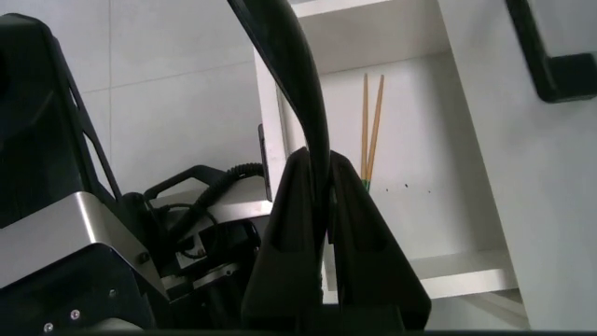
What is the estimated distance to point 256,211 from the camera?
579 mm

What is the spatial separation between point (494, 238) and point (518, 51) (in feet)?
0.930

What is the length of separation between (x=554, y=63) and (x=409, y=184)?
28.6 centimetres

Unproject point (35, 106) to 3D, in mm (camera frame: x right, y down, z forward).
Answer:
(-249, -59, 290)

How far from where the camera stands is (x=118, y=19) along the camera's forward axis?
101.6cm

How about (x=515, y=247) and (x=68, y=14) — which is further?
(x=68, y=14)

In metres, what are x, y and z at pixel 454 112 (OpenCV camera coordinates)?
(0.224, -0.078, 0.425)

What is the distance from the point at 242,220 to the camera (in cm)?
58.5

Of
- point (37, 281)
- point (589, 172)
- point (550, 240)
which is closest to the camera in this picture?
point (589, 172)

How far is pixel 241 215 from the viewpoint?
0.582m

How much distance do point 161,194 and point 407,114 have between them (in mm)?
520

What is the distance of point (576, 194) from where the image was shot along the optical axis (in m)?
0.163

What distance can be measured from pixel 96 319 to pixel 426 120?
44.4cm

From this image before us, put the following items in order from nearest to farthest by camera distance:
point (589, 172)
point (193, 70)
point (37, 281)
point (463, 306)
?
1. point (589, 172)
2. point (37, 281)
3. point (463, 306)
4. point (193, 70)

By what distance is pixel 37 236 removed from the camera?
10.49 inches

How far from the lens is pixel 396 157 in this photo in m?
0.427

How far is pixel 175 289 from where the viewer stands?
36.1 cm

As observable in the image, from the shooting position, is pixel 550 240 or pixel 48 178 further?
pixel 48 178

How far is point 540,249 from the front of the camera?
7.70 inches

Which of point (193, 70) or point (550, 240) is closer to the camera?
point (550, 240)

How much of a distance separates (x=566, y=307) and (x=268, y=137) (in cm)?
23.8

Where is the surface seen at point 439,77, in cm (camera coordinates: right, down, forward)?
(20.9, -13.2, 43.7)

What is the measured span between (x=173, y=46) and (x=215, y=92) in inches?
8.87
